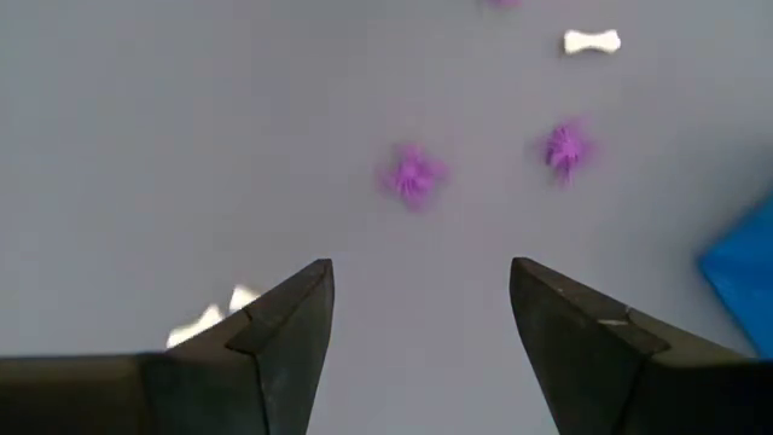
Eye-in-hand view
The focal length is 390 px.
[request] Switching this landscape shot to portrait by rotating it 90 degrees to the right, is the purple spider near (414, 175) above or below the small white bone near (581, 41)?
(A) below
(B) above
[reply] B
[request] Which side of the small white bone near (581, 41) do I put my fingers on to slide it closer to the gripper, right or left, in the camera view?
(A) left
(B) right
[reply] B
